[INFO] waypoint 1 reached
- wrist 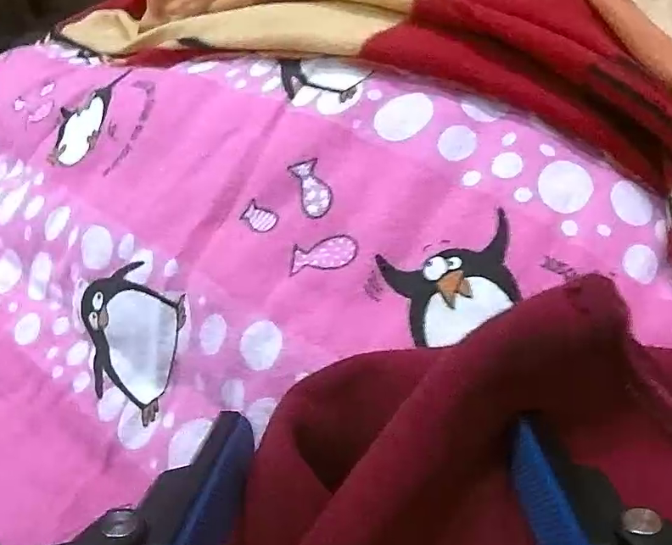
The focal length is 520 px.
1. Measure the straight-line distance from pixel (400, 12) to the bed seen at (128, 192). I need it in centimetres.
12.7 centimetres
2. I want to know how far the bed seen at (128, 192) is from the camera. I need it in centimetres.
18.7 centimetres
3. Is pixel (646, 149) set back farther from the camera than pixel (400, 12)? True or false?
false
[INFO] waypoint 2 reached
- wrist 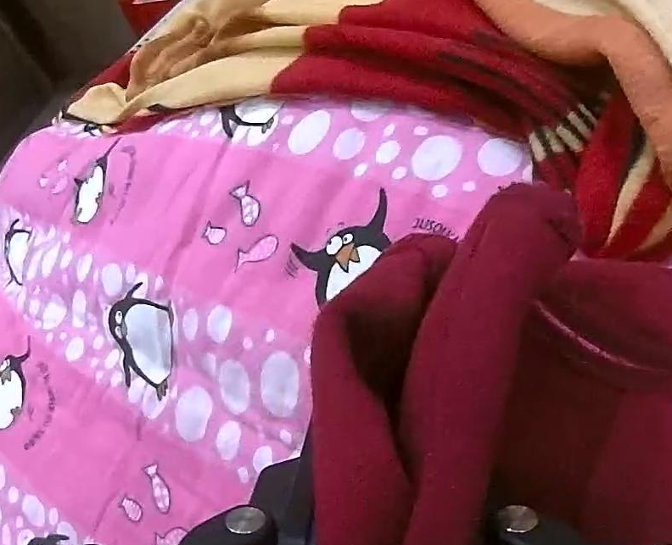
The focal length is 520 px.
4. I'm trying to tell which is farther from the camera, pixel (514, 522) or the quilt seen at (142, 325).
the quilt seen at (142, 325)
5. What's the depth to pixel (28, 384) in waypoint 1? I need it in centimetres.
17.5 centimetres
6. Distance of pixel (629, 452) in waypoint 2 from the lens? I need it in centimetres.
11.4 centimetres
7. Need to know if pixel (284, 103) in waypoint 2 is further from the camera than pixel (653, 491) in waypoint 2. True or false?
true
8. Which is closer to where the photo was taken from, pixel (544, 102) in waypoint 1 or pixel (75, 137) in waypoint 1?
pixel (544, 102) in waypoint 1
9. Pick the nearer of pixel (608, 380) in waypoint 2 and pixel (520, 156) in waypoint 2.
pixel (608, 380) in waypoint 2
